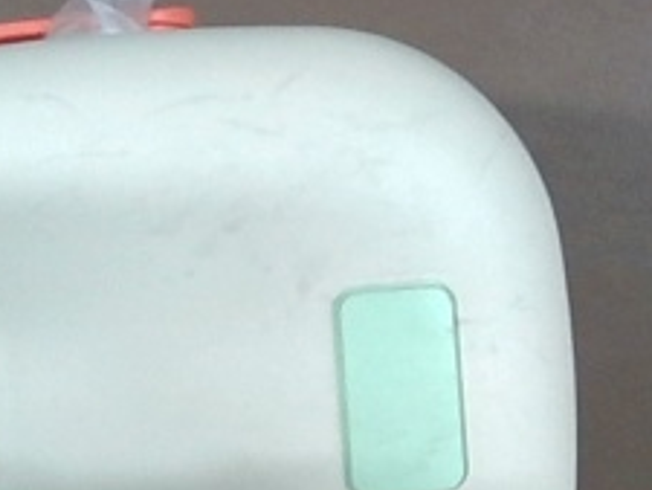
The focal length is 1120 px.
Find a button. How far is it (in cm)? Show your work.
Position in the image: (398, 389)
Opposite edges: (340, 395), (462, 386)
Apparent size = sqrt((462 - 340)^2 + (395 - 386)^2) = 122 px
Physical size ≈ 2.6 cm
Depth = focal length * physical size / apparent size = 1120 * 2.6 / 122 = 23.9 cm
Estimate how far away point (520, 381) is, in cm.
24.5
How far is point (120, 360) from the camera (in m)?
0.23
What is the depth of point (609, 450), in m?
0.42
